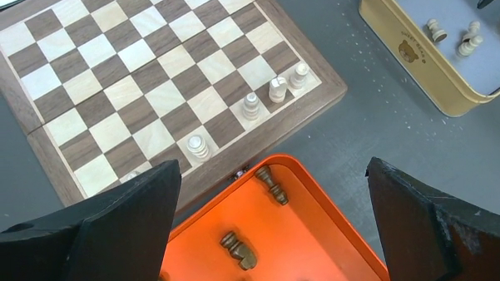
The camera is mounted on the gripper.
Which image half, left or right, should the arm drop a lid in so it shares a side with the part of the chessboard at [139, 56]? left
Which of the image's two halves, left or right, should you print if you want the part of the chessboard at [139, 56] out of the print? right
